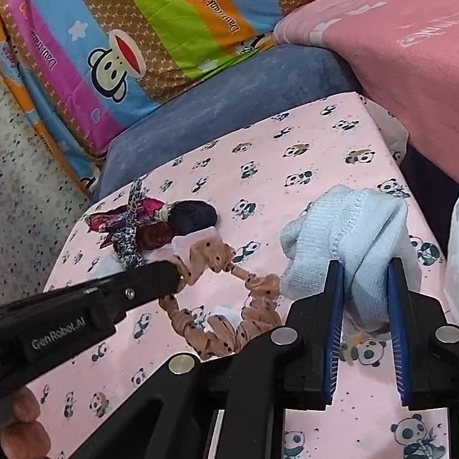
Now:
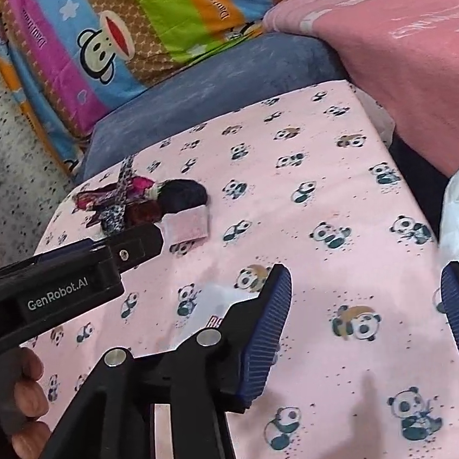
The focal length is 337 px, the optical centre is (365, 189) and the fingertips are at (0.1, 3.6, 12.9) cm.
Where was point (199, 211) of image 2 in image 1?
[209, 232]
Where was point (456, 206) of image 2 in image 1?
out of view
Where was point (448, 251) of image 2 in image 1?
[456, 273]
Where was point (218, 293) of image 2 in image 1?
[227, 315]
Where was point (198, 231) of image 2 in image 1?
[208, 253]
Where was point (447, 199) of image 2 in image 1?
[455, 218]
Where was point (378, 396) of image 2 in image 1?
[381, 422]
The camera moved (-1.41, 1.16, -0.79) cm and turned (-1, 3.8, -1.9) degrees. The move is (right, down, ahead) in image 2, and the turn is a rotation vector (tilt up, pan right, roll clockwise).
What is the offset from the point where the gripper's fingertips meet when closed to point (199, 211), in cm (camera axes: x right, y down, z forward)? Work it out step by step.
Same point in image 1: (209, 232)
Lens distortion: noticeable, but triangulation still works here
Corrected for the turn = (209, 232) rotated by (1, -3.8, 1.9) degrees = (180, 222)
Shift in x = 180 - 199 = -19 px
Pixels from centre = 180 - 365 = -185 px
Depth = (focal length * move right - pixels from centre * move ahead) / shift = (337 * (-1.41) - (-185) * (-0.79)) / (-19) = (-475.17 - 146.15) / (-19) = -621.32 / (-19) = 32.7 cm
Right of the camera ≈ -17.7 cm
Down from the camera ≈ 2.3 cm
Offset = (right, down, depth) - fingertips = (-17.7, 2.3, 32.7) - (0.1, 3.6, 12.9) = (-17.8, -1.3, 19.8) cm
Would closing now pinch that exact spot? no
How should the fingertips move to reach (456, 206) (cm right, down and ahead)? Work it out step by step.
Same point in image 1: out of view, so can't triangulate
Depth by eye ≈ 25.4 cm
Right of the camera = (x - centre x) * depth / focal length = (456 - 365) * 25.4 / 337 = 6.9 cm
Down from the camera = (y - centre y) * depth / focal length = (206 - 189) * 25.4 / 337 = 1.3 cm
Offset = (right, down, depth) - fingertips = (6.9, 1.3, 25.4) - (0.1, 3.6, 12.9) = (6.8, -2.3, 12.5) cm
Would closing now pinch that exact spot? no
